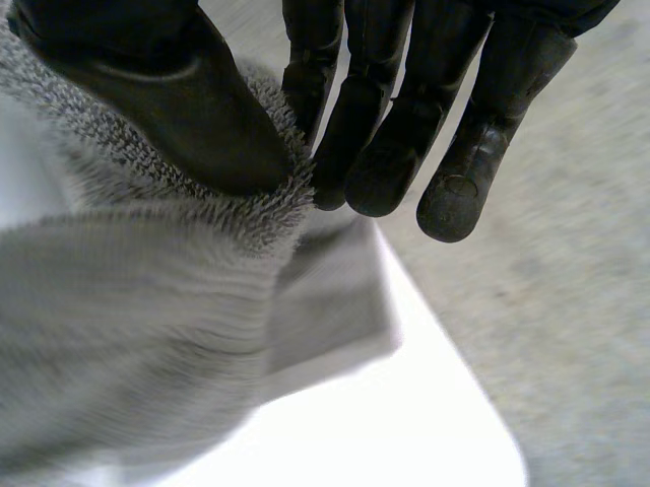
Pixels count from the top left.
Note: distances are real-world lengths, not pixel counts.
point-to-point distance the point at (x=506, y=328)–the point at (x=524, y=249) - 12.2 cm
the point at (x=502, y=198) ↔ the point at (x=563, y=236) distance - 9.3 cm
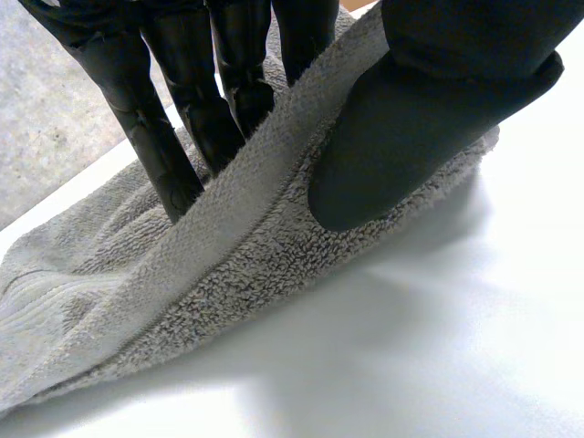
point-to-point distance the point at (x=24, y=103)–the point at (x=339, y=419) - 79.4 cm
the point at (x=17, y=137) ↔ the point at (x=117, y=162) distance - 18.0 cm
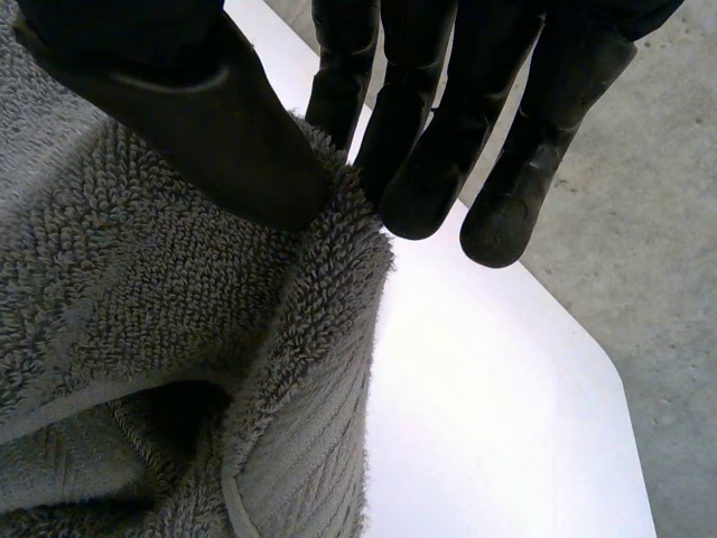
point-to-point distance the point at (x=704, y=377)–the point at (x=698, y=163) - 27.7 cm
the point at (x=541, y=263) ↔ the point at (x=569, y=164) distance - 13.4 cm
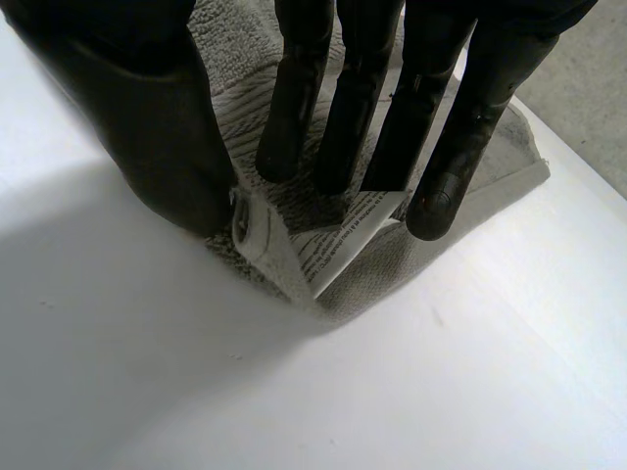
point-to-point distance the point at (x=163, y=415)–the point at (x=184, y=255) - 4.8 cm
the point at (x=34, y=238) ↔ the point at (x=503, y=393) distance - 18.2 cm
